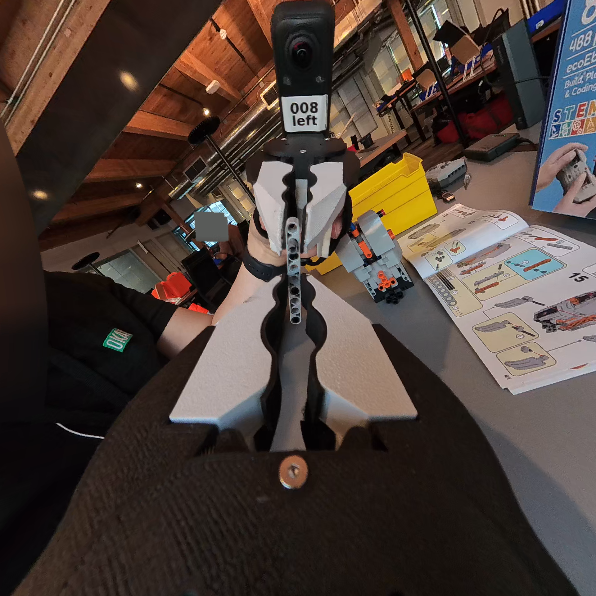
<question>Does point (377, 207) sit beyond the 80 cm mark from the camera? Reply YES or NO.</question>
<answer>NO</answer>
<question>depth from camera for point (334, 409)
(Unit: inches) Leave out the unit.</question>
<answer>2.7</answer>
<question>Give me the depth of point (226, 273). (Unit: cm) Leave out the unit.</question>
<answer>335.6</answer>
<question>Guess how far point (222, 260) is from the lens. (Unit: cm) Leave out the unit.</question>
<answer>332.0</answer>
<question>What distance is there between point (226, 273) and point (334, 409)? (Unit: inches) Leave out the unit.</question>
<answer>135.7</answer>
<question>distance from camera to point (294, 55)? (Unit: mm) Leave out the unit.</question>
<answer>184</answer>
